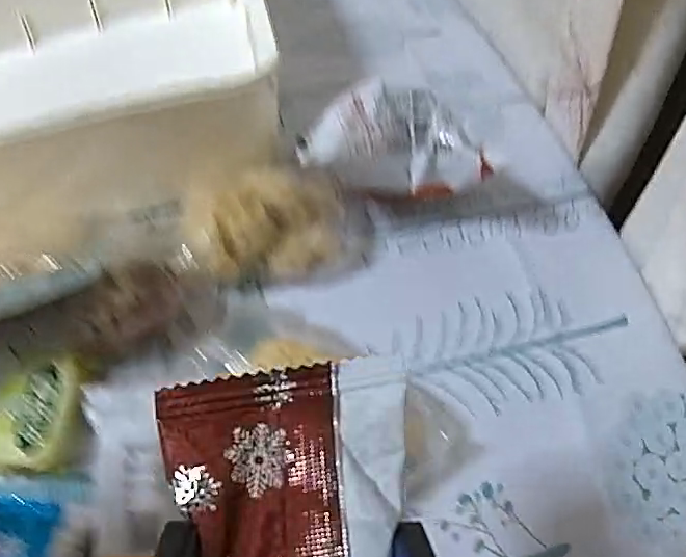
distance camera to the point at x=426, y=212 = 35.2 centimetres.
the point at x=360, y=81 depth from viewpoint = 42.2 centimetres.
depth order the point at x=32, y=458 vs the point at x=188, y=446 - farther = The point at x=32, y=458.
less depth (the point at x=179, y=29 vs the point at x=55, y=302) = The point at x=55, y=302.
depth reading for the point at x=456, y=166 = 30.5 centimetres.
